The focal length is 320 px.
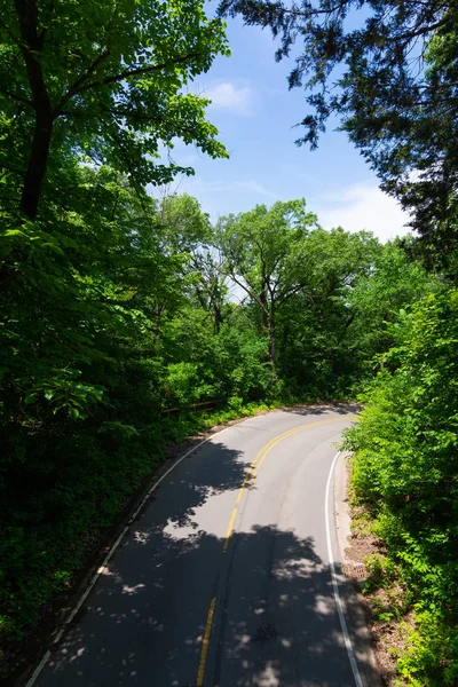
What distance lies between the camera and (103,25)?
4.70 metres

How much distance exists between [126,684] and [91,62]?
10.8 metres

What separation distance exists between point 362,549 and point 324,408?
57.7ft

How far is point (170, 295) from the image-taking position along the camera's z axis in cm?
1232

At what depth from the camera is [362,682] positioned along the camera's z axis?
6188mm

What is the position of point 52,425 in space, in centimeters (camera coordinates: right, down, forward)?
(-565, 261, 1036)

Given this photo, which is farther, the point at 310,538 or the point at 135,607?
the point at 310,538

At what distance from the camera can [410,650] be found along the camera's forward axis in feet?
21.5

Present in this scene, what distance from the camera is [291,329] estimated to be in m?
33.0

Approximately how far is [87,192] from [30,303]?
3.27 meters

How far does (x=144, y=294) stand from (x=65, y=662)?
32.6 feet

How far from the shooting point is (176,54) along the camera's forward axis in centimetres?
571

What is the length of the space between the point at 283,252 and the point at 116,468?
20531mm

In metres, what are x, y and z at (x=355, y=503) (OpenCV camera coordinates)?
(4.66, 5.88, 11.95)

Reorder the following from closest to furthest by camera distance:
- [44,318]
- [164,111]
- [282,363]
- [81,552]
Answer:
[44,318] → [164,111] → [81,552] → [282,363]

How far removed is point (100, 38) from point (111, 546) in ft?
38.4

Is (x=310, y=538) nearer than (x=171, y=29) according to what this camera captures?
No

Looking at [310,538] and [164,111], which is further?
[310,538]

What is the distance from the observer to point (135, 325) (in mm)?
10195

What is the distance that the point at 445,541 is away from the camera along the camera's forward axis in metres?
7.51

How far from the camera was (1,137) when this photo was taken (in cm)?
652

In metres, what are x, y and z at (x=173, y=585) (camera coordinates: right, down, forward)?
(-1.40, 6.13, 8.21)

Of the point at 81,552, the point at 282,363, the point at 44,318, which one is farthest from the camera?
the point at 282,363
